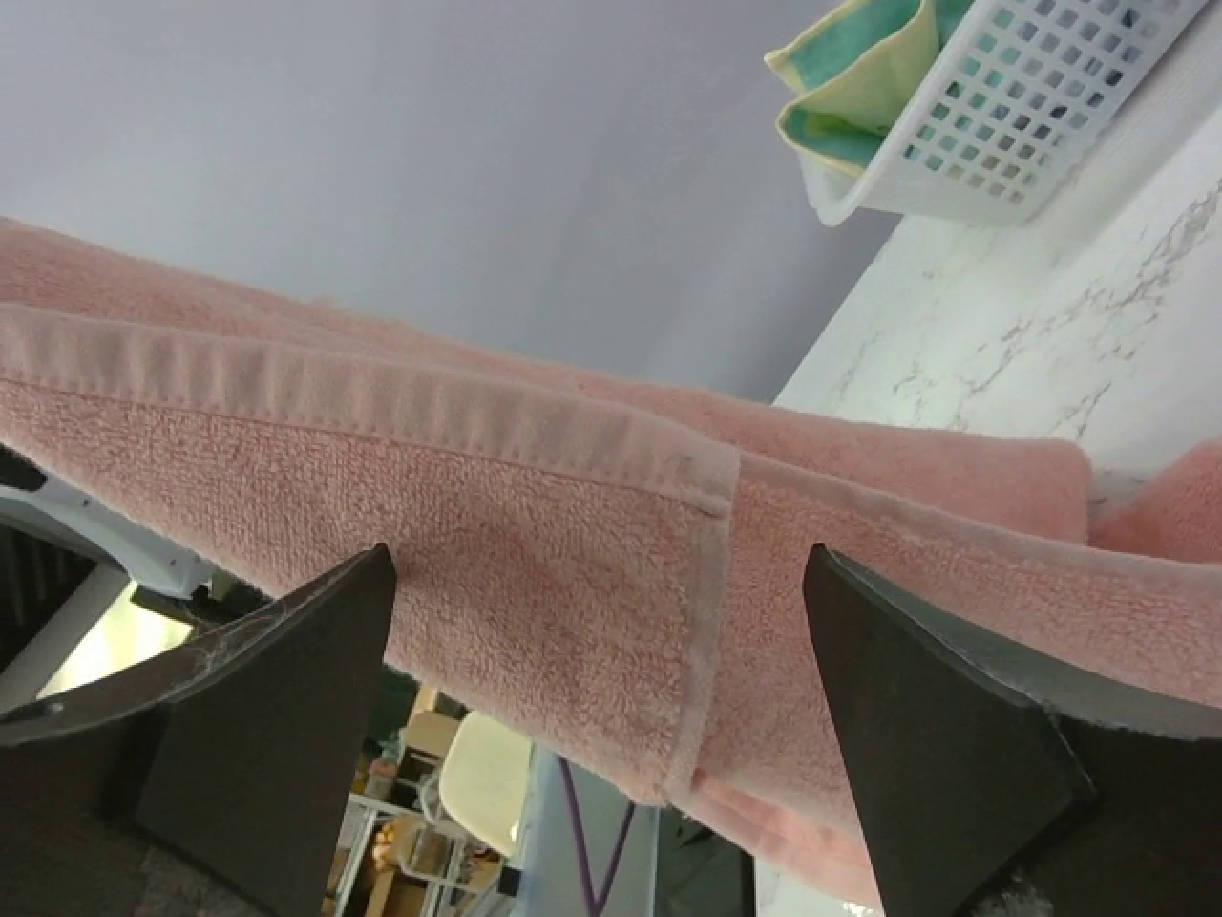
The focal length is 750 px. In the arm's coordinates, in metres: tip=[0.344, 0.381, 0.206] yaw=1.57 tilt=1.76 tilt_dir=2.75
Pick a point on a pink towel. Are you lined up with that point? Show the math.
Pink towel: pixel (600, 535)
Going straight down, the gripper lands at: (597, 564)
Offset right in the picture ≈ 0.005 m
Offset up in the picture ≈ 0.002 m
Picture right, in the arm's axes = (cos(yaw), sin(yaw)) = (cos(1.57), sin(1.57)) = (0.001, 1.000)
Picture up, in the arm's axes = (-sin(yaw), cos(yaw)) = (-1.000, 0.001)
Move = offset right × picture right + offset up × picture up = 0.005 × (0.001, 1.000) + 0.002 × (-1.000, 0.001) = (-0.002, 0.005) m
Goal = tip + move = (0.344, 0.381) + (-0.002, 0.005) = (0.342, 0.386) m
Distance to move = √((-0.002)² + 0.005²) = 0.005 m
Lined up (within 0.02 m)? 0.005 < 0.02, so yes
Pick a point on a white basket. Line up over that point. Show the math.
White basket: pixel (1028, 81)
Going straight down, the gripper lands at: (597, 564)
Offset right in the picture ≈ 0.174 m
Offset up in the picture ≈ 0.254 m
Picture right, in the arm's axes = (cos(yaw), sin(yaw)) = (cos(1.57), sin(1.57)) = (0.001, 1.000)
Picture up, in the arm's axes = (-sin(yaw), cos(yaw)) = (-1.000, 0.001)
Move = offset right × picture right + offset up × picture up = 0.174 × (0.001, 1.000) + 0.254 × (-1.000, 0.001) = (-0.254, 0.174) m
Goal = tip + move = (0.344, 0.381) + (-0.254, 0.174) = (0.090, 0.555) m
Distance to move = √((-0.254)² + 0.174²) = 0.308 m
Already lined up (within 0.02 m)? 0.308 ≥ 0.02, so no
